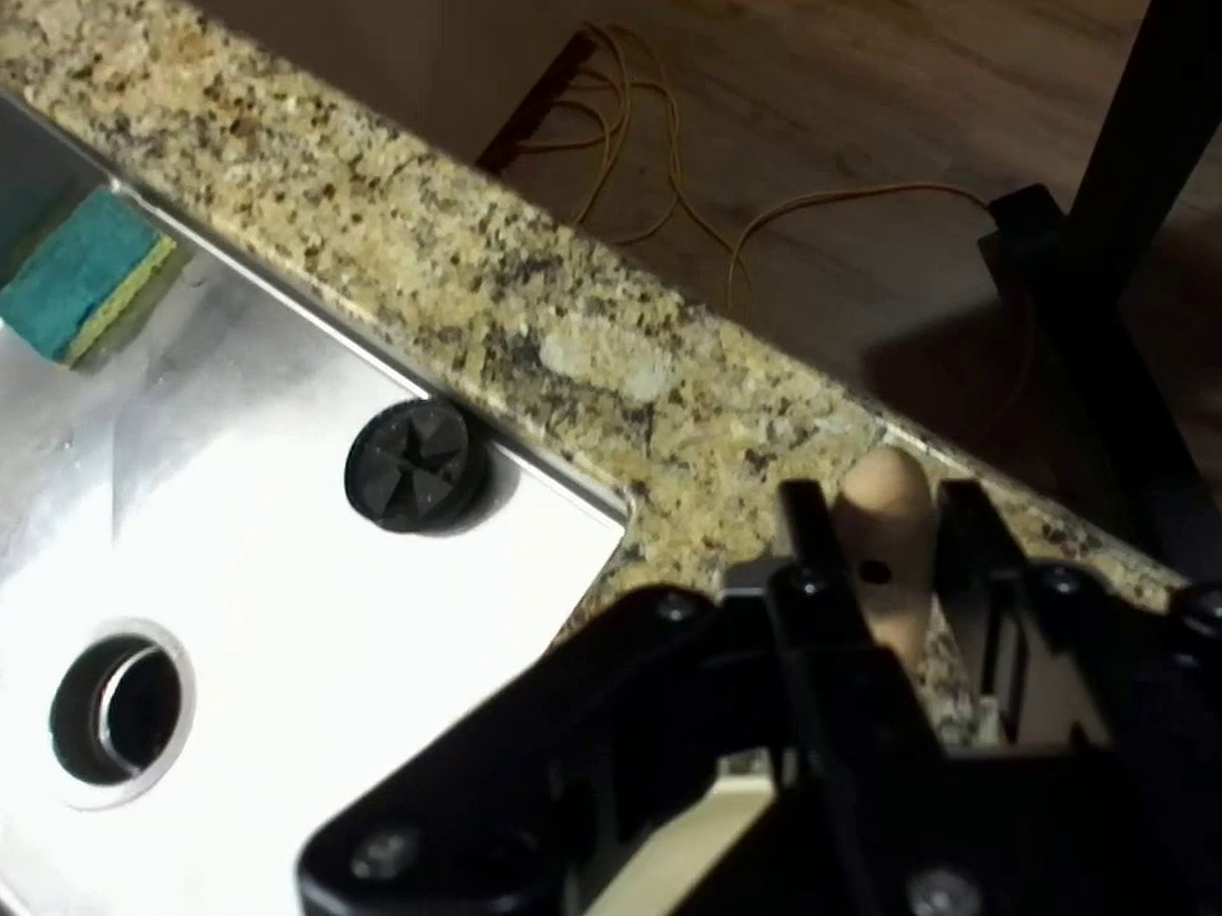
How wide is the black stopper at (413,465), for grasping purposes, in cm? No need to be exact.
Around 9 centimetres

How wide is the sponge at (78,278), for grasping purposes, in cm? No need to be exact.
Around 8 centimetres

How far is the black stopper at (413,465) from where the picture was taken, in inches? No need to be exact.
Around 22 inches

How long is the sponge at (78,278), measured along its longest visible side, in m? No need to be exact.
Around 0.11 metres

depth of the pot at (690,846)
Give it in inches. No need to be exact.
Around 13 inches

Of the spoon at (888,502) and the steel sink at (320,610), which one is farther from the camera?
The steel sink

